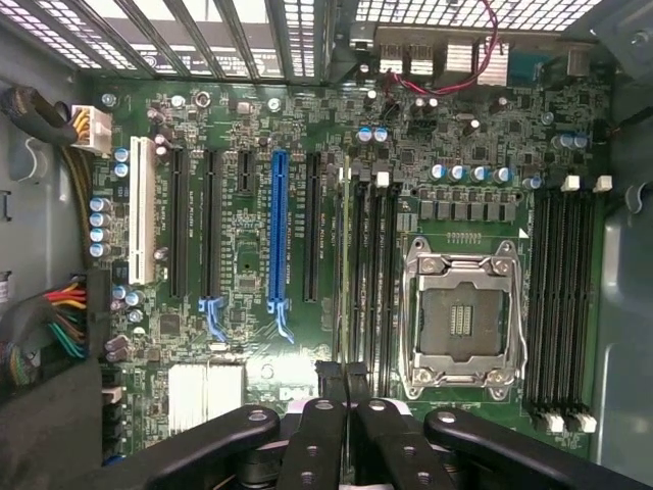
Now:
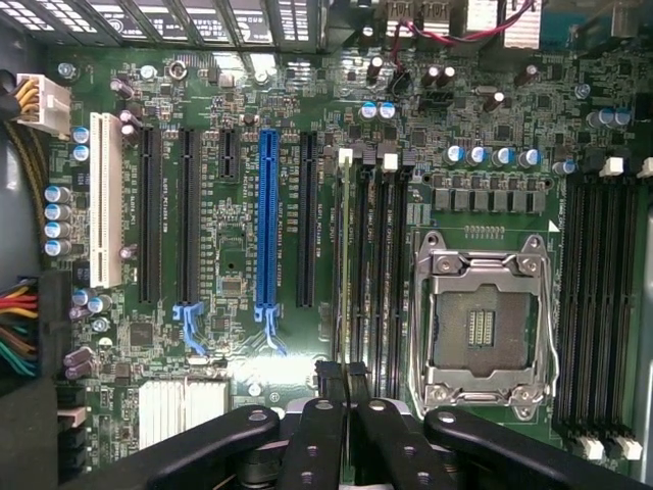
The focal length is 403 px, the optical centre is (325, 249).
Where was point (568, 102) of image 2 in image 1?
[536, 127]
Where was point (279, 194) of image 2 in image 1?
[288, 205]
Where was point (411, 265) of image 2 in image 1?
[401, 266]
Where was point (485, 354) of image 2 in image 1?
[464, 343]
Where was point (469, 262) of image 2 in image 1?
[450, 264]
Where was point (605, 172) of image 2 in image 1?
[565, 187]
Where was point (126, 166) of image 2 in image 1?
[158, 181]
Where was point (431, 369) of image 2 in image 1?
[417, 355]
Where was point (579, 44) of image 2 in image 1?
[544, 78]
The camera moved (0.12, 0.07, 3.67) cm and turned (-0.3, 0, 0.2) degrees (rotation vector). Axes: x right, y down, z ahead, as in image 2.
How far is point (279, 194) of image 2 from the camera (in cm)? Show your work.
Match in image 1: (288, 205)
Lens distortion: small
Without the rotation = (288, 205) rotated by (0.3, 0, -0.2) degrees = (288, 203)
Parallax in x = 288 - 279 = 9 px, too small to triangulate
Depth by eye: about 21.2 cm
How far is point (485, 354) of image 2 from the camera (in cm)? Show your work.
Match in image 1: (464, 343)
Lens distortion: small
Without the rotation = (464, 343) rotated by (0.3, 0, -0.2) degrees = (464, 340)
Parallax in x = 464 - 485 = -21 px
Pixels from centre = 464 - 325 = 139 px
Depth = (focal length * move right - pixels from centre * move ahead) / parallax = (403 * 0.12 - 139 * 3.67) / (-21) = (48.36 - 510.13) / (-21) = -461.77 / (-21) = 22.0 cm
